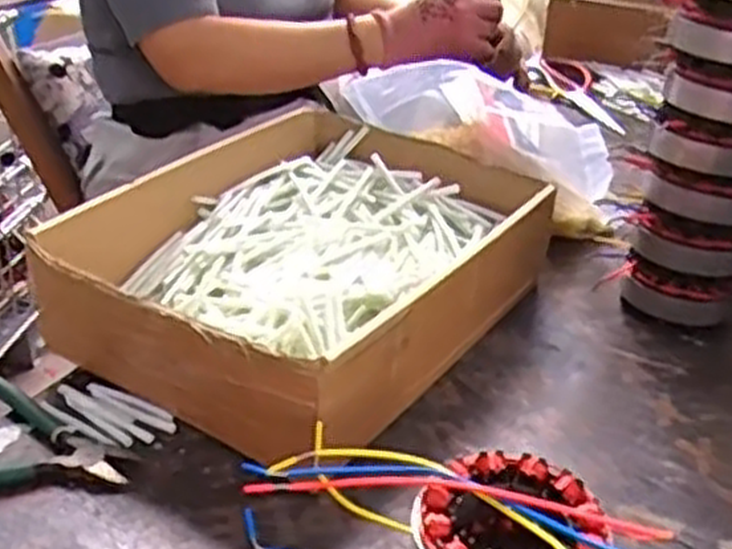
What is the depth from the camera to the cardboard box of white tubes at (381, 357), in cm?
67.4
